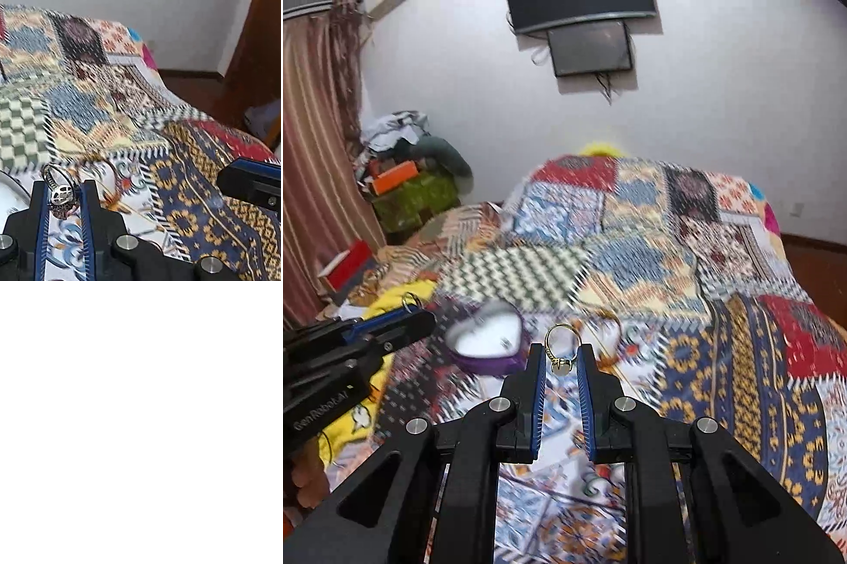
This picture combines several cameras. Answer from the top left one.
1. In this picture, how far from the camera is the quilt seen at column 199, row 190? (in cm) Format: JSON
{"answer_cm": 36.5}
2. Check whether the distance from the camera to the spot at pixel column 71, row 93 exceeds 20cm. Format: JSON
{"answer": true}
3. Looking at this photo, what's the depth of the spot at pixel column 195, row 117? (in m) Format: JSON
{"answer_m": 0.632}
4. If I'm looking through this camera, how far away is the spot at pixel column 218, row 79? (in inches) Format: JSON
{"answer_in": 96.3}
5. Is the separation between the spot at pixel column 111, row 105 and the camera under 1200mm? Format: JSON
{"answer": true}
